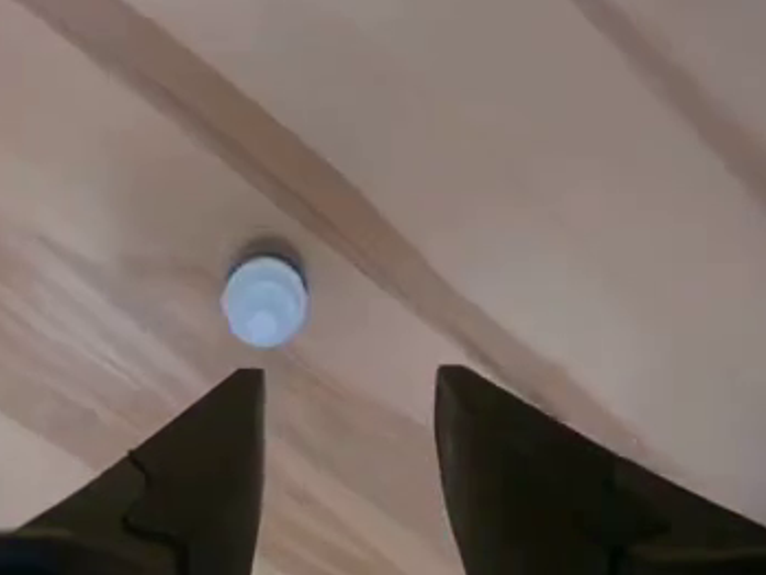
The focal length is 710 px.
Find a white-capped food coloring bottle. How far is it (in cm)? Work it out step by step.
Position in the image: (266, 301)
Edges: (233, 271), (295, 333)
Span in the image = sqrt((295 - 233)**2 + (333 - 271)**2) = 88 px
True span ~ 1.9 cm
Depth = focal length * true span / span in the image = 710 * 1.9 / 88 = 15.3 cm
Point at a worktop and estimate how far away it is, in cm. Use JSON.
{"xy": [637, 165], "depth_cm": 17.8}
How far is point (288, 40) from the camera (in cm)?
16.9
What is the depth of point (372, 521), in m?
0.197
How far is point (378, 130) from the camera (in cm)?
17.4
